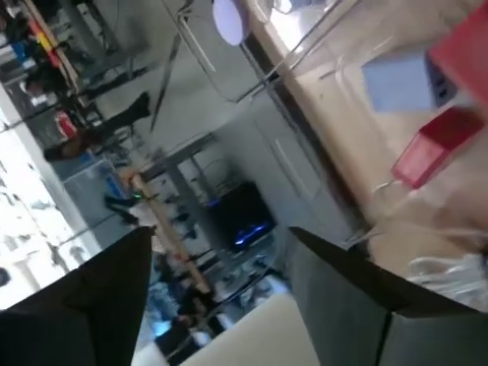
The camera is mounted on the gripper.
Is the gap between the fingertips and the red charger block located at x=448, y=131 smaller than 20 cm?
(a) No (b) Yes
a
